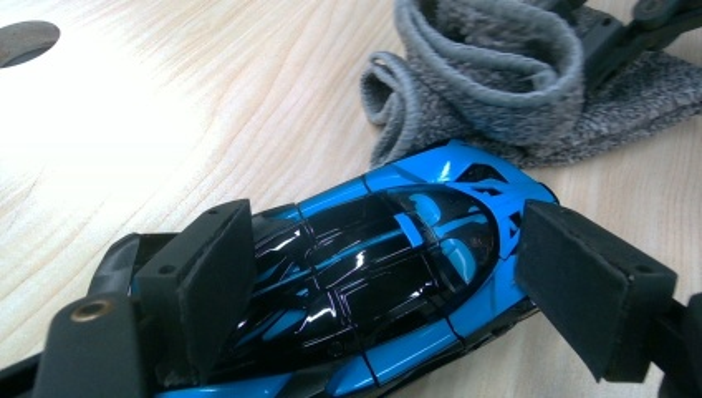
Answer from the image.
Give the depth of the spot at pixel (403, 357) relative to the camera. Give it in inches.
3 in
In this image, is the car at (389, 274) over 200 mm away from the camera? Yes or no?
No
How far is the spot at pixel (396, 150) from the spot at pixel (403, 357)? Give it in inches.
3 in
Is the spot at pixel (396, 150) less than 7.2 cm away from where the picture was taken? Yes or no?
No
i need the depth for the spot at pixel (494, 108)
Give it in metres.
0.12 m
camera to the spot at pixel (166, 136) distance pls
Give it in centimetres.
17 cm
